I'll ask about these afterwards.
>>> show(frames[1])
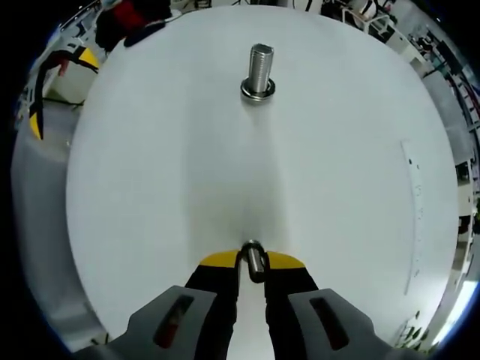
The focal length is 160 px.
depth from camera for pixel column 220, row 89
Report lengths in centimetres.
16.1 cm
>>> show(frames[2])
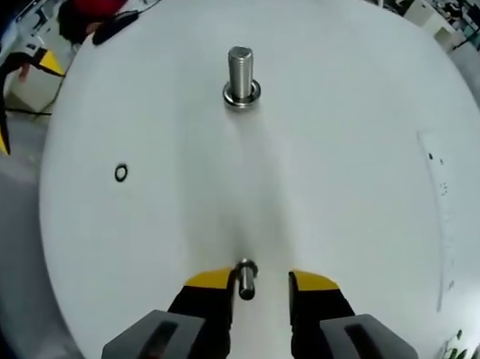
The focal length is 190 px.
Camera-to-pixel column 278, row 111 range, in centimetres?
18.4 cm
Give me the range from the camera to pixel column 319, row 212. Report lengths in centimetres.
16.2 cm
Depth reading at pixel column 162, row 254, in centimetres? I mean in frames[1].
13.2 cm
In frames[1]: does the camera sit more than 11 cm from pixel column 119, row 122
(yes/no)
yes
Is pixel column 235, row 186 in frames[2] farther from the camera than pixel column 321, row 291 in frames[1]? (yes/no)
yes
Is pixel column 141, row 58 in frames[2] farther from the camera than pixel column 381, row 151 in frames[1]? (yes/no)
yes
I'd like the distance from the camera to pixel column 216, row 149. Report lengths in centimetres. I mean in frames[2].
17.6 cm
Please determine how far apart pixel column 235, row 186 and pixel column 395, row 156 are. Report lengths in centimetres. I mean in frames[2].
19.0 cm
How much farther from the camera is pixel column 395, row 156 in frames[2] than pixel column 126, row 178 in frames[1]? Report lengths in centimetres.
3.0 cm
